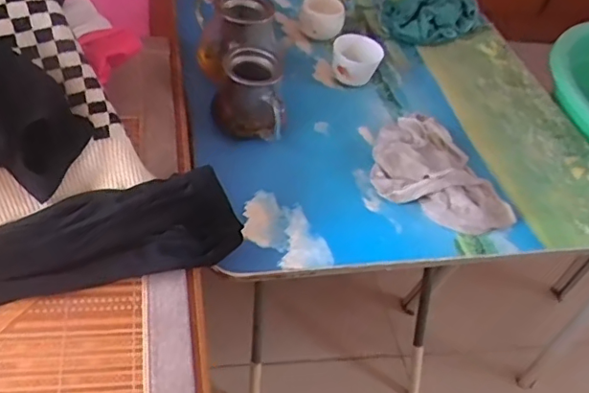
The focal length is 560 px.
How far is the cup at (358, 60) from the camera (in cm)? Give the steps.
Opposite edges: (357, 33), (357, 86)
Actual size: about 7.7 cm
Size in pixels = 86 - 33 = 53 px
Distance from the camera = focal length * actual size / size in pixels = 560 * 7.7 / 53 = 81.4 cm
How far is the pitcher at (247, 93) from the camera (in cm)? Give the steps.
Opposite edges: (247, 46), (247, 139)
Actual size: about 12.0 cm
Size in pixels = 139 - 46 = 93 px
Distance from the camera = focal length * actual size / size in pixels = 560 * 12.0 / 93 = 72.3 cm
